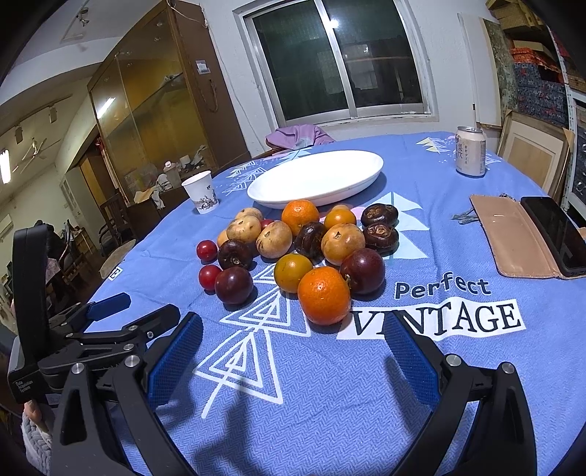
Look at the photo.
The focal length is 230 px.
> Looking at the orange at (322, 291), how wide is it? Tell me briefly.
Just about 3.8cm.
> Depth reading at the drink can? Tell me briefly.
That's 26.8cm.
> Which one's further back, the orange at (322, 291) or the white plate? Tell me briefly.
The farther one is the white plate.
